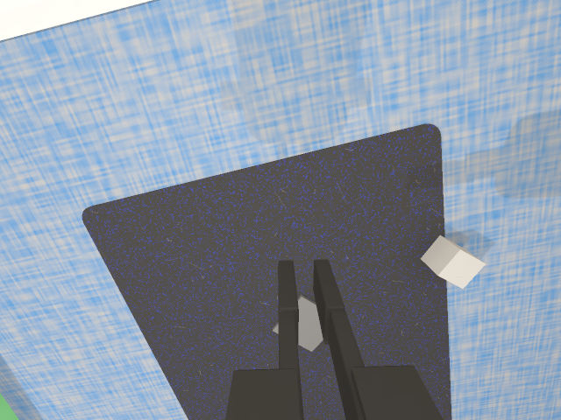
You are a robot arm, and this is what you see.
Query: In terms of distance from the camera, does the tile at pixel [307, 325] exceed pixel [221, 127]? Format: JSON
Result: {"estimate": true}
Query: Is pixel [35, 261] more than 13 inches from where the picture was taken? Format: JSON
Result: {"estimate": false}
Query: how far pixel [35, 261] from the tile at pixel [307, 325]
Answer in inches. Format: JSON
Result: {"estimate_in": 10.0}
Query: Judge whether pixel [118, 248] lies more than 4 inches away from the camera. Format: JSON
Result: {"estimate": true}
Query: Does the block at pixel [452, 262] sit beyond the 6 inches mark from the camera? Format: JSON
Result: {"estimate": true}
